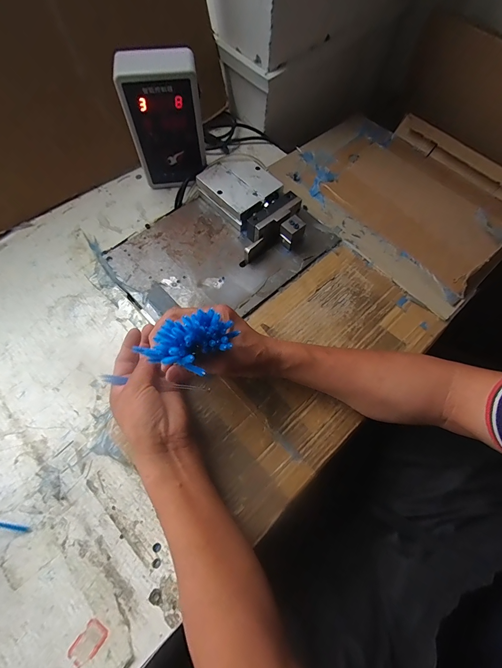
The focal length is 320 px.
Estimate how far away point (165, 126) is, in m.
0.47
